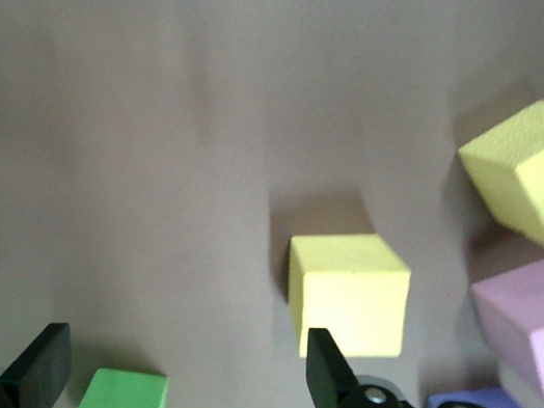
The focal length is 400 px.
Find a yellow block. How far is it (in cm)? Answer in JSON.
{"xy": [349, 283], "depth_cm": 24.2}
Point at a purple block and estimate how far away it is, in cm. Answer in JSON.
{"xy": [508, 299], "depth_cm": 27.7}
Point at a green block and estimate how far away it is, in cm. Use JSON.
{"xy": [123, 404], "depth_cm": 29.7}
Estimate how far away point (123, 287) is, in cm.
30.9
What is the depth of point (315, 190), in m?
0.287
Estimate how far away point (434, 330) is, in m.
0.316
